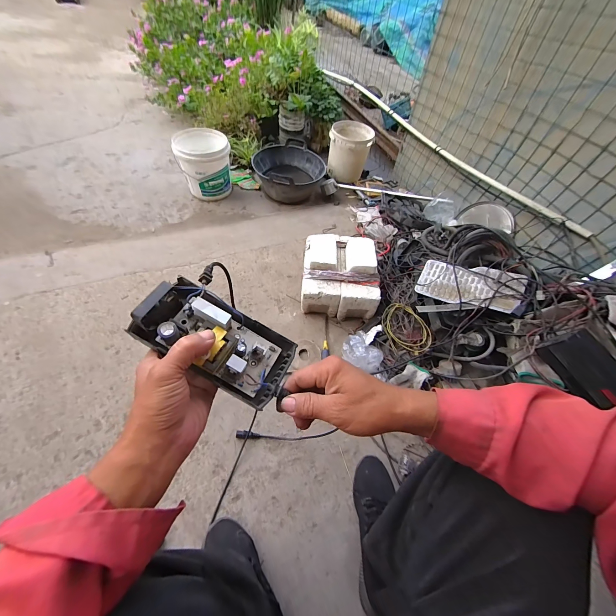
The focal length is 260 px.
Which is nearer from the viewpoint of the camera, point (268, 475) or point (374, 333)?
point (268, 475)

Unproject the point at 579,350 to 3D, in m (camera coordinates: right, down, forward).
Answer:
(0.540, 0.084, 0.523)

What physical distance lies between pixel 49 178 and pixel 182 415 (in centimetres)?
170.3

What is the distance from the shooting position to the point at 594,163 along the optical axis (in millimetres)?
645

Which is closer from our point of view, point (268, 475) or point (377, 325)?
point (268, 475)

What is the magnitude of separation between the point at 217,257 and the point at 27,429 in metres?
0.718

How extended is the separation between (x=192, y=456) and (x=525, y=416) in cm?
67.6

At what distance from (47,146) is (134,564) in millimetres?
2021

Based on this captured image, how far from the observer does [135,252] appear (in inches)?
40.60

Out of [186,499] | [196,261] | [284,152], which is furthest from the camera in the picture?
[284,152]

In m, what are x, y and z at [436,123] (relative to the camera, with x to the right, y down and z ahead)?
(0.531, -0.761, 1.086)

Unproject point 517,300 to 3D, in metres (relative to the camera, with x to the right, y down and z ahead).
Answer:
(0.546, -0.021, 0.686)

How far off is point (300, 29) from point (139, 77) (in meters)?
1.157

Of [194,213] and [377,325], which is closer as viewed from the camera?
[377,325]

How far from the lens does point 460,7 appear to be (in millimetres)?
890

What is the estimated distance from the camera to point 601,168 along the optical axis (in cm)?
62.9

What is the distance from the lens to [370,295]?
2.695 feet

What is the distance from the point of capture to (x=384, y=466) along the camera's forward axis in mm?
647

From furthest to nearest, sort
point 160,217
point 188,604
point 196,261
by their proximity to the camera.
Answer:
point 160,217
point 196,261
point 188,604

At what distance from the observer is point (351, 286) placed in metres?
0.839

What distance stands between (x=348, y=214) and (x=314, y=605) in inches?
50.95

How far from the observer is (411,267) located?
93.8 cm

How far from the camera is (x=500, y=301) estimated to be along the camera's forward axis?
707mm
